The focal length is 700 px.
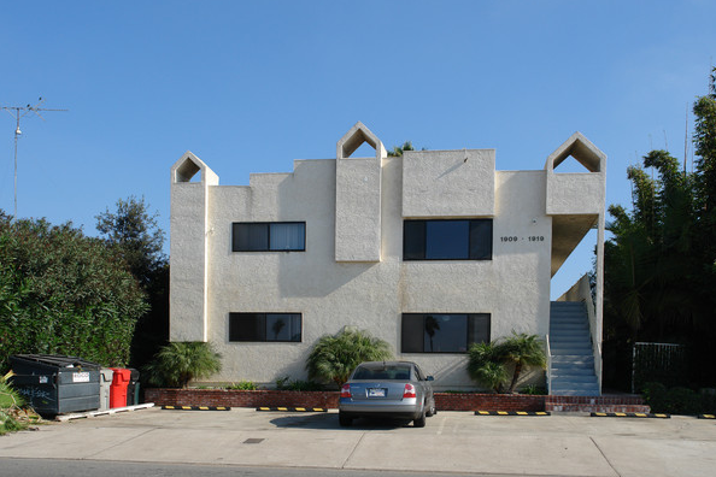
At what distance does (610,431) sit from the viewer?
46.1 ft

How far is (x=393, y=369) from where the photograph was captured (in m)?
14.6

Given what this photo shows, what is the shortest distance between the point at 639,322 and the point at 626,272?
149 centimetres

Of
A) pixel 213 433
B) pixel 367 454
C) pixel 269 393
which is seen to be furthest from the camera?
pixel 269 393

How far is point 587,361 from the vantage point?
1885 cm

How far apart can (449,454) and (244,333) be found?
9688mm

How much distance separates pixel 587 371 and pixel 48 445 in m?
13.2

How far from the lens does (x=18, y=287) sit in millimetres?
15434

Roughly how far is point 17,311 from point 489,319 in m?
11.5

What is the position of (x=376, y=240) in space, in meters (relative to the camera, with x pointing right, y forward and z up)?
(0.51, 19.09, -0.05)

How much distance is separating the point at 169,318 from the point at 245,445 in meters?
9.53

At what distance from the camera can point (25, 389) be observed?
1481cm

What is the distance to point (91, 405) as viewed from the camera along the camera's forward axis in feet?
52.8

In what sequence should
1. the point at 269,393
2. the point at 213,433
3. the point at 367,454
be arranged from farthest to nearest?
the point at 269,393
the point at 213,433
the point at 367,454

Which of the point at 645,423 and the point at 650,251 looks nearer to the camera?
the point at 645,423

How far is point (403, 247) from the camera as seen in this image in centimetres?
1927

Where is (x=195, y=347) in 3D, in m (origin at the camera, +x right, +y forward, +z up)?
(-4.53, 19.52, -3.05)

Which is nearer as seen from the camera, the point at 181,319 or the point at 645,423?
the point at 645,423

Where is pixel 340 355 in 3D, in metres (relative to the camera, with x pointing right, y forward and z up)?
(-0.46, 18.34, -3.09)

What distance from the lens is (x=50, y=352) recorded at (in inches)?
643

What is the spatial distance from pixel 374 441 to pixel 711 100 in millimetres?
15057

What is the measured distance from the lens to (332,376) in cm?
1807

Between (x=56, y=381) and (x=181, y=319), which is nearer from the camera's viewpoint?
(x=56, y=381)
